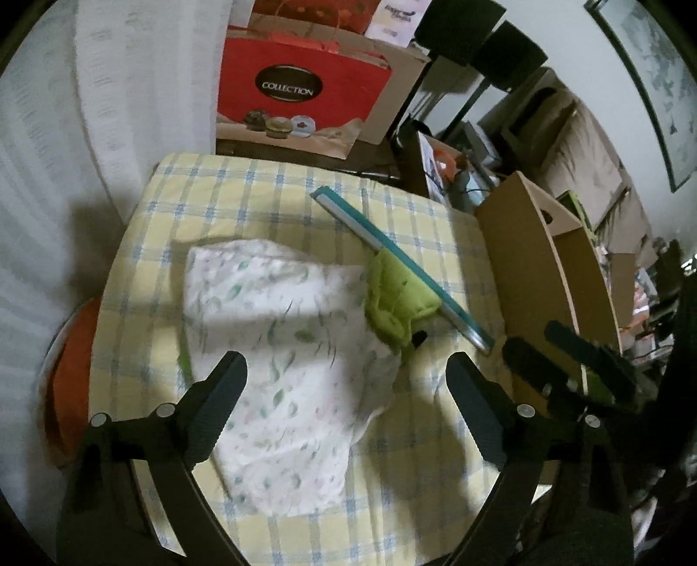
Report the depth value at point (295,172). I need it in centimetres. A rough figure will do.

It's roughly 25 centimetres from the lens.

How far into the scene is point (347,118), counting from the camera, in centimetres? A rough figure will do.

The camera is 45 centimetres from point (347,118).

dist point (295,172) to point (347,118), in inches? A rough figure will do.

approx 11 inches

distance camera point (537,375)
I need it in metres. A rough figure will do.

The camera is 0.11 metres from point (537,375).

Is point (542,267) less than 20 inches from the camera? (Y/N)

Y.

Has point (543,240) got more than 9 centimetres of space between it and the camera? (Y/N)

Y.

